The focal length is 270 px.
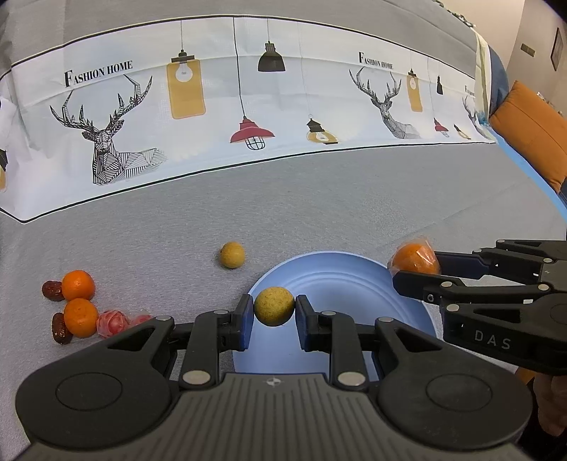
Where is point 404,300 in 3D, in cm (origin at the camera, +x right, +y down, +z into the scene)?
(14.0, 6.9, 25.7)

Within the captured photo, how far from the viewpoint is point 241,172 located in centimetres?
38.6

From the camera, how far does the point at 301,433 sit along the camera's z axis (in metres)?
0.042

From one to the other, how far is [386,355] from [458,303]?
0.245 feet

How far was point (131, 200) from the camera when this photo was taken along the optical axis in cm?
32.1

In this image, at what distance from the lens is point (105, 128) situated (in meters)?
0.351

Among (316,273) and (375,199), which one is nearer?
(316,273)

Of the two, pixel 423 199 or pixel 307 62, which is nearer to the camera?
pixel 423 199

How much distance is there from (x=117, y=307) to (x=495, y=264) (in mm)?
339

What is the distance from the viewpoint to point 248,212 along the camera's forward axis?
33.5cm

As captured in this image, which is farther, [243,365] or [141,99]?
[141,99]

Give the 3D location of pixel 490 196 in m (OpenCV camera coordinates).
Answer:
(0.519, -0.096, 0.472)

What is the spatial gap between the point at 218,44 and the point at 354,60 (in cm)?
32.1

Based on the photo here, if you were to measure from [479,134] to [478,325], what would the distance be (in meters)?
1.080

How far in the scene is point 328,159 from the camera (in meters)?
0.441

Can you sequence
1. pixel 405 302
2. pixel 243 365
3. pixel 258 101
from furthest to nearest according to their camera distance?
pixel 258 101
pixel 405 302
pixel 243 365

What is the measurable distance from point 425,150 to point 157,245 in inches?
24.05

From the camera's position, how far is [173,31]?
33.3 cm

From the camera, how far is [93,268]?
24.7cm

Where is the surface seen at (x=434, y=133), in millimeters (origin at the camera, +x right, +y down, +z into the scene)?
(471, -306, 633)

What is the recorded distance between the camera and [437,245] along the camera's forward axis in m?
0.340

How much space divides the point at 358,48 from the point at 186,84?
413mm

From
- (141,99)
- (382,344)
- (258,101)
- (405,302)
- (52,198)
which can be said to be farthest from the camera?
(258,101)
